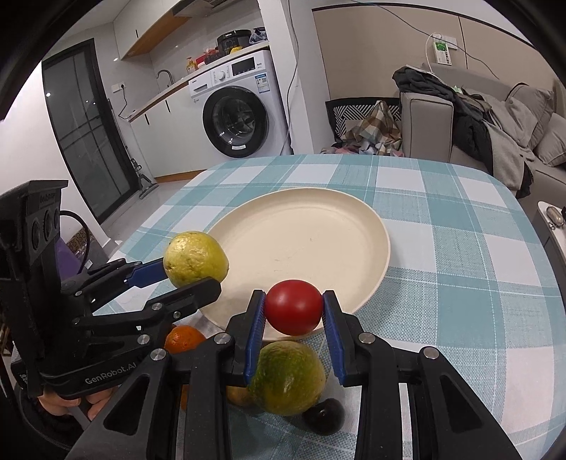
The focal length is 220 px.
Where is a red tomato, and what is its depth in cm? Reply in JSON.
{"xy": [293, 307], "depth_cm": 10.5}
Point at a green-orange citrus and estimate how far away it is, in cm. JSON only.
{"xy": [287, 377], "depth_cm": 9.5}
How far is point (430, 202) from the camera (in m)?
0.247
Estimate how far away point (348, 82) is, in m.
1.193
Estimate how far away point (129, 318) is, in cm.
9.0
